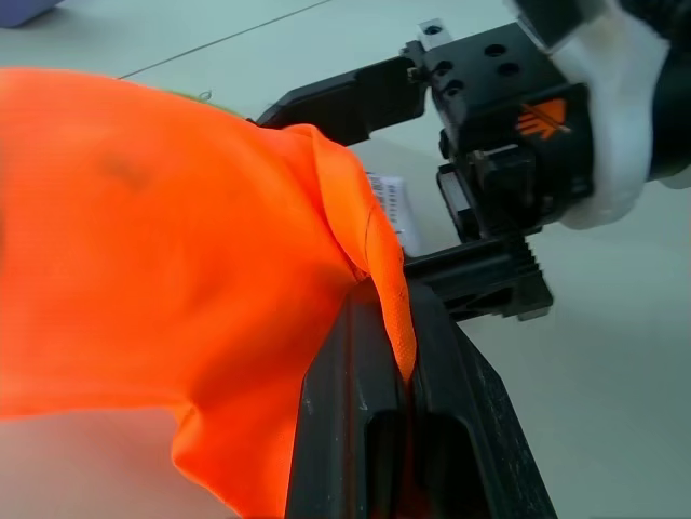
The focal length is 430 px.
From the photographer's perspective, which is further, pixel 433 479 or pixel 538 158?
pixel 538 158

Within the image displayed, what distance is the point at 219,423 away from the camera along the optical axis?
0.09 m

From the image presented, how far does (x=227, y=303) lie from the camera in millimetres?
92

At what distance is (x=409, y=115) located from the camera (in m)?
0.16

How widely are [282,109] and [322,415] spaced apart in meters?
0.12

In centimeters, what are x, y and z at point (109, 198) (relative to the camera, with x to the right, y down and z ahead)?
(-5.3, -1.4, 9.5)

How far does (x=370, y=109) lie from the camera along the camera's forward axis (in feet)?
0.52

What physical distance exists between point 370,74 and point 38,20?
0.999 feet

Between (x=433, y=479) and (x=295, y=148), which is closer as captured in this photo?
(x=433, y=479)

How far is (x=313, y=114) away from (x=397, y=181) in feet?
0.22

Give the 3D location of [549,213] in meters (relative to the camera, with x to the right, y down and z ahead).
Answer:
(0.057, -0.013, 0.119)

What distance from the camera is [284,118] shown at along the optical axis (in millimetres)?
151

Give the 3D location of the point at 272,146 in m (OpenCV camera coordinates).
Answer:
(-0.018, -0.029, 0.107)

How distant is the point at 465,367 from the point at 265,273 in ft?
0.16

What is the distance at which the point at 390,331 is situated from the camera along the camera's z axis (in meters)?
0.07

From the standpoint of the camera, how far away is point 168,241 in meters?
0.09

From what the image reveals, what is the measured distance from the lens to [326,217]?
0.337 feet

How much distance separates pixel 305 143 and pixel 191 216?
0.116ft

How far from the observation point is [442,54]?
5.32 inches

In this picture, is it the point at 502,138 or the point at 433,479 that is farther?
the point at 502,138

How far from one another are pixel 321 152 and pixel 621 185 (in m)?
0.08
